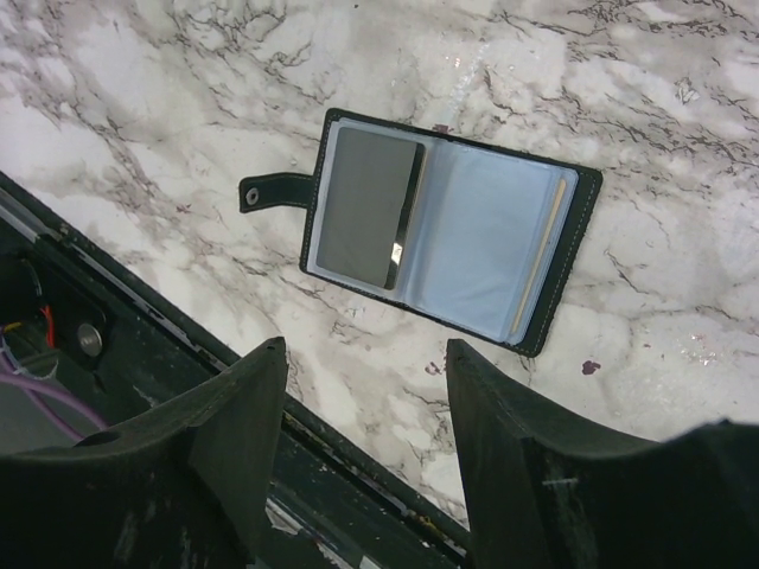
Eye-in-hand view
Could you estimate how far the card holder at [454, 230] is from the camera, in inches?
Approximately 9.9 in.

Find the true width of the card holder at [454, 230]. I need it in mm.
Around 102 mm, I'd say.

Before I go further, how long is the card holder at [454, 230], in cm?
Around 15.6 cm, longest side.

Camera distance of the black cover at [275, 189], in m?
Depth: 0.280 m.

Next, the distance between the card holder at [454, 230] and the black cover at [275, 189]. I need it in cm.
approx 11.1 cm

